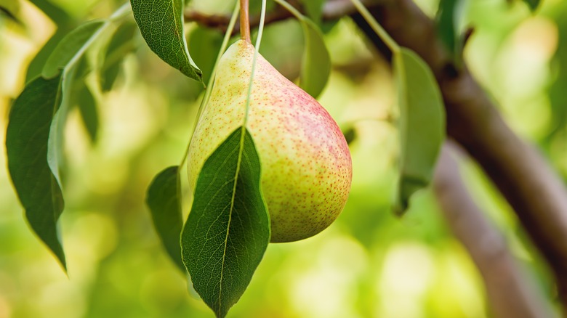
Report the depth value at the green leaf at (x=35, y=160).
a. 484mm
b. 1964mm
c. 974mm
a
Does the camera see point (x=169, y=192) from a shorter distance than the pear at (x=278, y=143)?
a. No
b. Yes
a
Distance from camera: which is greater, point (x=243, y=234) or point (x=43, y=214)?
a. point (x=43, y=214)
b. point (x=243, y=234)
a
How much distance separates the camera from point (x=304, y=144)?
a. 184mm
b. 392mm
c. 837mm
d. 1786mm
b
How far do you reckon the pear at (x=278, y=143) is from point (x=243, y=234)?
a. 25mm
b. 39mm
b
